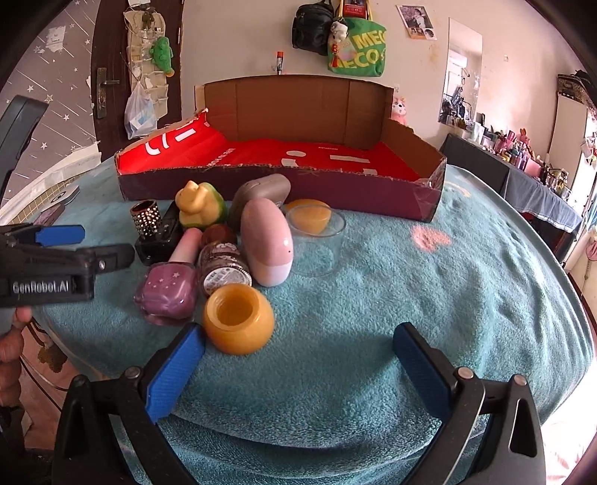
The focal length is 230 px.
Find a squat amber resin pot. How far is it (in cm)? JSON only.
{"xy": [237, 313], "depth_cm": 10.8}
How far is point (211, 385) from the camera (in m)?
0.088
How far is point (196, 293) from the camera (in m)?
0.120
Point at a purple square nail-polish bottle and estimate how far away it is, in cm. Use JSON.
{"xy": [166, 295], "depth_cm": 10.7}
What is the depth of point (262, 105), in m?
0.358
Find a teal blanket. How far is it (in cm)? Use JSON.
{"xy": [324, 406], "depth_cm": 8.5}
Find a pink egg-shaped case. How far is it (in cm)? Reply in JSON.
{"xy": [266, 236], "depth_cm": 12.0}
